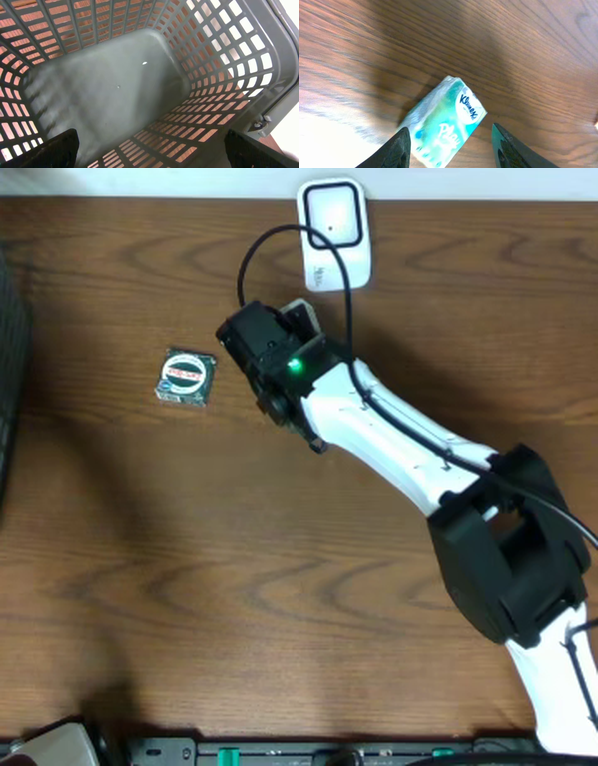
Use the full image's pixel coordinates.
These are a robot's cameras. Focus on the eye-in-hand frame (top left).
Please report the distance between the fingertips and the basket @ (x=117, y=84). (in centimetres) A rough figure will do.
27cm.
